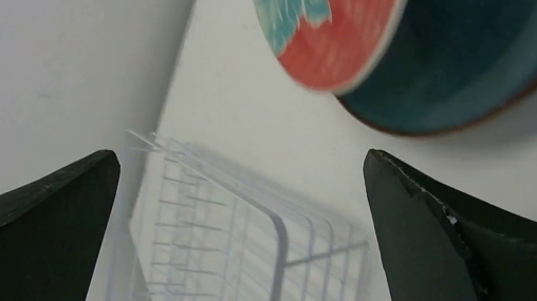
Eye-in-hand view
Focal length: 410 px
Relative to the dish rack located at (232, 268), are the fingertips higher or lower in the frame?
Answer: Higher.
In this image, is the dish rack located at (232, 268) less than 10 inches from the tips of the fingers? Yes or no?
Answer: No.
